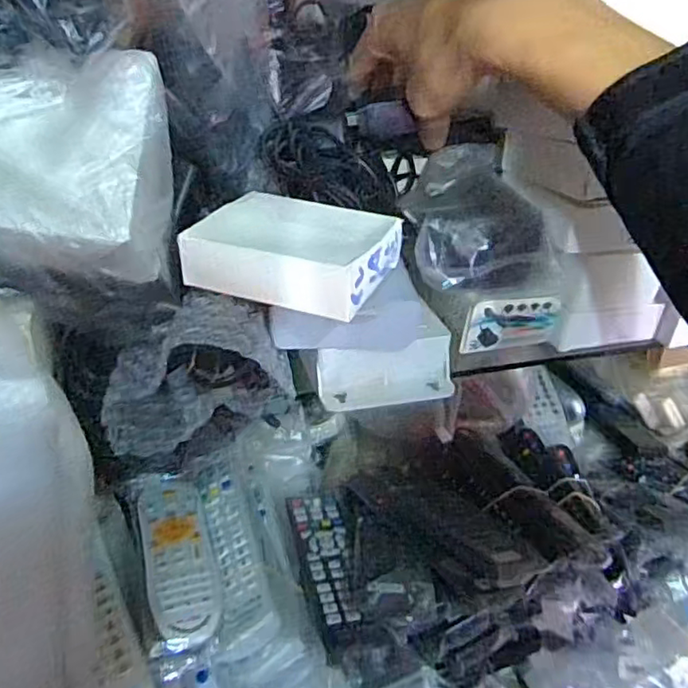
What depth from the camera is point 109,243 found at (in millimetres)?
263

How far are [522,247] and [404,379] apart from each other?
113 millimetres

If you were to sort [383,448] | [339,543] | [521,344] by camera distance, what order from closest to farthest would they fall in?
[521,344], [339,543], [383,448]

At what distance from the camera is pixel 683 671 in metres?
0.75

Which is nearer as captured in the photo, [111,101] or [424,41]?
[111,101]

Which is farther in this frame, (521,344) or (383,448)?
(383,448)

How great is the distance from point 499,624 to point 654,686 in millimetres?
447

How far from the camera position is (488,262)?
0.38 metres

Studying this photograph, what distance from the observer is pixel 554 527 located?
18.96 inches

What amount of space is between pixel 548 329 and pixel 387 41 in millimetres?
210

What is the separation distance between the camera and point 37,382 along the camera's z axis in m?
0.09

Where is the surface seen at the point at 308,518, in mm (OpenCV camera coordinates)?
(-31, 154, 536)

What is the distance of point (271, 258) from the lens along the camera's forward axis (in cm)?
29.1

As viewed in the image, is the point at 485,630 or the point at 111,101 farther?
the point at 485,630

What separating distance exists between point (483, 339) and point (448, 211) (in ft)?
0.28

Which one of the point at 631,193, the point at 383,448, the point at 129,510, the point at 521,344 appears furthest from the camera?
the point at 383,448

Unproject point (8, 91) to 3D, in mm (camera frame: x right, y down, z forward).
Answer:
(-148, -111, 268)

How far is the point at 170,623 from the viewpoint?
361 millimetres

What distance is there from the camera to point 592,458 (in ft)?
2.18

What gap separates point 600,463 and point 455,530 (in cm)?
25.4

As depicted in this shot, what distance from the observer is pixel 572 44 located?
10.79 inches

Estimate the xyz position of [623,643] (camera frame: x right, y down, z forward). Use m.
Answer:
(0.337, 0.361, 0.734)

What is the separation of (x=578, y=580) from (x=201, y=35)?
1.475 ft
